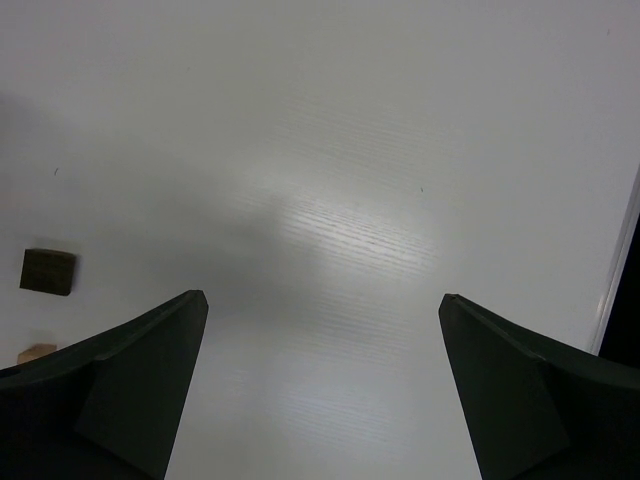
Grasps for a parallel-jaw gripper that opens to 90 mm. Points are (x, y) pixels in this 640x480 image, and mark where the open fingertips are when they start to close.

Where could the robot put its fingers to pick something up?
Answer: [[15, 264], [94, 276]]

